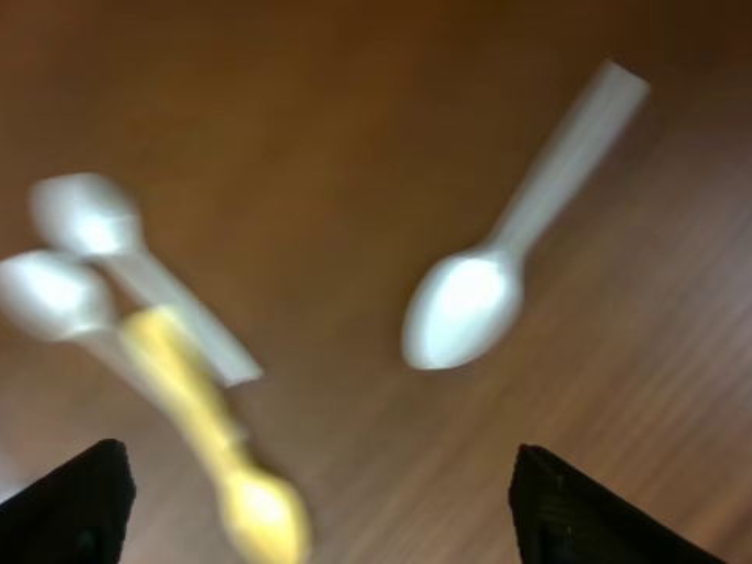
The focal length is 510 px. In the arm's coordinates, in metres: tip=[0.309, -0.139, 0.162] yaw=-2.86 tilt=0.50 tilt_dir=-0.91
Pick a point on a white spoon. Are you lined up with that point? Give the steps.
White spoon: at (469, 295)
Going straight down, the gripper lands at: (386, 358)
Error right in the image: about 0.042 m
Error up in the image: about 0.033 m
Image right, in the arm's axes = (cos(yaw), sin(yaw)) = (cos(-2.86), sin(-2.86)) = (-0.961, -0.278)
Image up, in the arm's axes = (-sin(yaw), cos(yaw)) = (0.278, -0.961)
Move = error right * image right + error up * image up = 0.042 * (-0.961, -0.278) + 0.033 * (0.278, -0.961) = (-0.031, -0.043) m
Goal = tip + move = (0.309, -0.139) + (-0.031, -0.043) = (0.278, -0.182) m
Distance to move = sqrt((-0.031)^2 + (-0.043)^2) = 0.053 m
Lined up (within 0.02 m)? 0.053 >= 0.02, so no
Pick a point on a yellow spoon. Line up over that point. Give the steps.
Yellow spoon: at (263, 514)
Going straight down, the gripper lands at: (386, 358)
Error right in the image: about -0.065 m
Error up in the image: about -0.084 m
Image right, in the arm's axes = (cos(yaw), sin(yaw)) = (cos(-2.86), sin(-2.86)) = (-0.961, -0.278)
Image up, in the arm's axes = (-sin(yaw), cos(yaw)) = (0.278, -0.961)
Move = error right * image right + error up * image up = -0.065 * (-0.961, -0.278) + (-0.084) * (0.278, -0.961) = (0.039, 0.099) m
Goal = tip + move = (0.309, -0.139) + (0.039, 0.099) = (0.348, -0.040) m
Distance to move = sqrt(0.039^2 + 0.099^2) = 0.106 m
Lined up before moving (within 0.02 m)? 0.106 >= 0.02, so no
